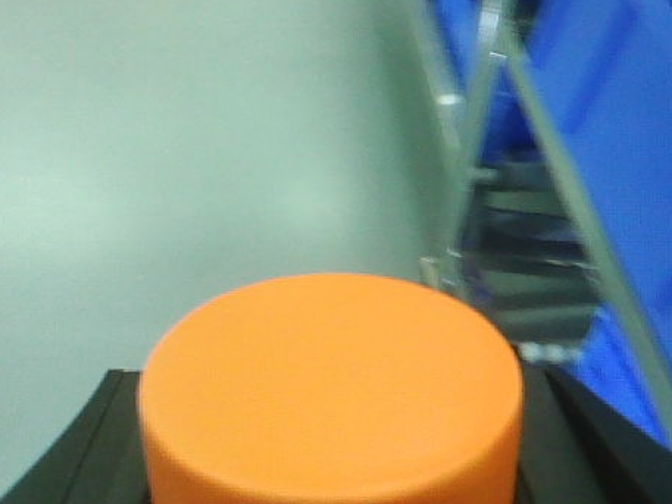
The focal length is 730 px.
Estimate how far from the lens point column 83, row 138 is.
around 165.5 cm
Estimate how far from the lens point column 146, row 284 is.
around 139.6 cm
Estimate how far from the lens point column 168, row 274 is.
around 141.2 cm
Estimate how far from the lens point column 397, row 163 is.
around 162.8 cm
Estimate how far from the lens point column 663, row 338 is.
around 51.6 cm
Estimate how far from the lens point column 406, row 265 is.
around 143.3 cm
